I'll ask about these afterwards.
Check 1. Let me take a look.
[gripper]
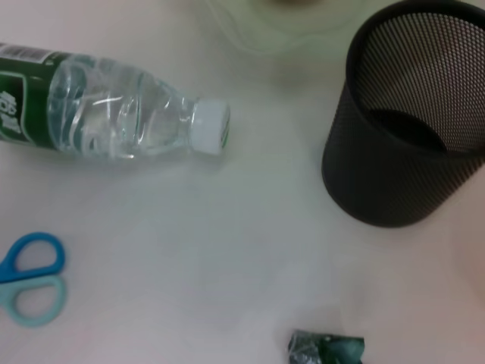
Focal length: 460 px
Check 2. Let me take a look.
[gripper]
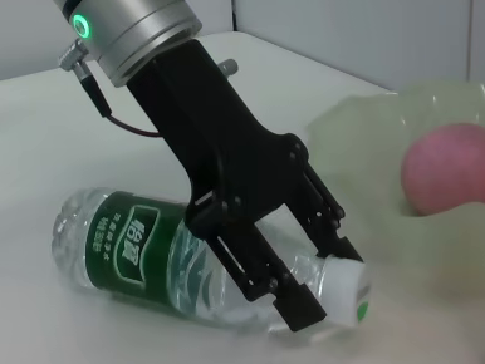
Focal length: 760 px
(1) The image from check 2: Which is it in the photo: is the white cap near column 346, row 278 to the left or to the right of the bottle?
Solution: Right
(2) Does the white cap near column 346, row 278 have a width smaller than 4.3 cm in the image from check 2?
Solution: Yes
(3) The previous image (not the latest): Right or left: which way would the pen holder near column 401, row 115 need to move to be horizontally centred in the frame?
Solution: Left
